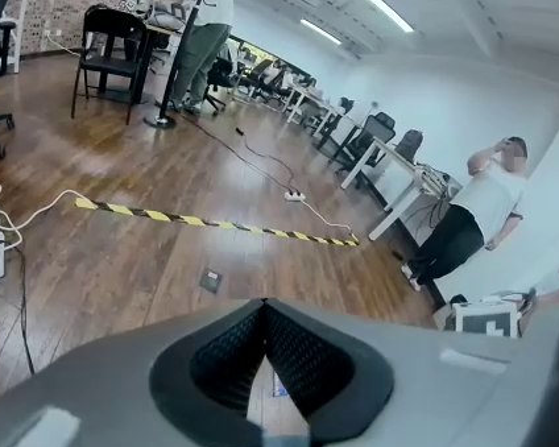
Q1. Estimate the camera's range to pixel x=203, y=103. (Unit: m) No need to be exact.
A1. 2.3

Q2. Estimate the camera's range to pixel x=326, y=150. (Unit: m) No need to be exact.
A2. 3.7

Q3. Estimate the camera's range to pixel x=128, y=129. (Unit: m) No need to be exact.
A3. 1.1

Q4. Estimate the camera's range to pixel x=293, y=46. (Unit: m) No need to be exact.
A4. 4.4

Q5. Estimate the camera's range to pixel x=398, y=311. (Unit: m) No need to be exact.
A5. 1.3

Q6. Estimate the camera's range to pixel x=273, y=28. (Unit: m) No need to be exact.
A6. 4.0

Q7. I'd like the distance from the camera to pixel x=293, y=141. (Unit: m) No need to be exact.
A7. 2.9

